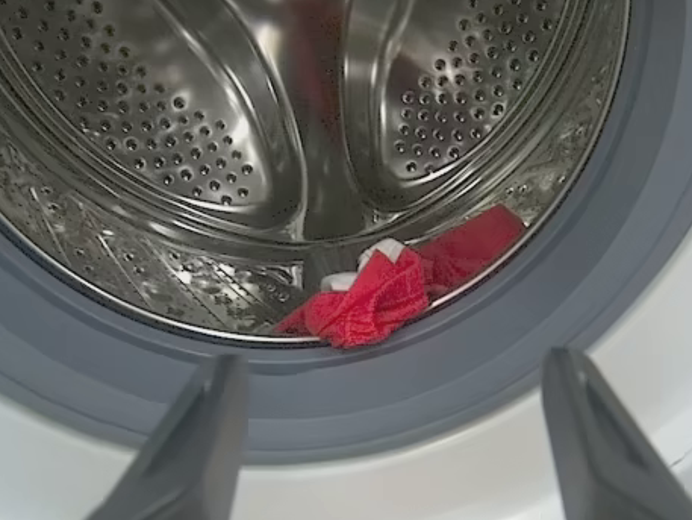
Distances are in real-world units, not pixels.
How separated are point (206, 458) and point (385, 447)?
0.860 ft

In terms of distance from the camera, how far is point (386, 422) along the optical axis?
1.087ft

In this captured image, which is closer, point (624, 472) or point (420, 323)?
point (624, 472)

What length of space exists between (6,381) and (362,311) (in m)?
0.163

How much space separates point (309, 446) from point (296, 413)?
0.017m

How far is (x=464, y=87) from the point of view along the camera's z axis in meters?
0.609

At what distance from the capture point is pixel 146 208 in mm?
654

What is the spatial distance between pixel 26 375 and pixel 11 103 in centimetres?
39.1

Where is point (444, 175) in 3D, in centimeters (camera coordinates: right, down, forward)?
(8.7, -7.2, 64.4)

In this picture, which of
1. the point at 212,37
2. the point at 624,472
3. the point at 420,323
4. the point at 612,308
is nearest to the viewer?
the point at 624,472

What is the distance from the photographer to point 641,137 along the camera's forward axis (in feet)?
0.937

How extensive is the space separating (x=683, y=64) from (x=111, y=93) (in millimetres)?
487

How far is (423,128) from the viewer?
62.6cm

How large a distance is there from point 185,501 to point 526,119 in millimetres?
577

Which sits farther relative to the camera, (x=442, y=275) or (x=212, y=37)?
(x=212, y=37)

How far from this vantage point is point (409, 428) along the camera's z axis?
33.3 centimetres

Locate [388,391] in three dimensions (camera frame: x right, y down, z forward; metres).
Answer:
(0.020, 0.062, 0.337)

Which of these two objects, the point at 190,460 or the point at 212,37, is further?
the point at 212,37

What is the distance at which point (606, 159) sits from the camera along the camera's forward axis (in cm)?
30.6

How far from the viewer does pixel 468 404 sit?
327 millimetres

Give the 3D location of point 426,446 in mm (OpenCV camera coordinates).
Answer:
(38, 89, 342)

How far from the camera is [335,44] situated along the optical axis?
23.74 inches

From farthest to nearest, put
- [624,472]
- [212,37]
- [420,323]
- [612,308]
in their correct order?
[212,37], [420,323], [612,308], [624,472]
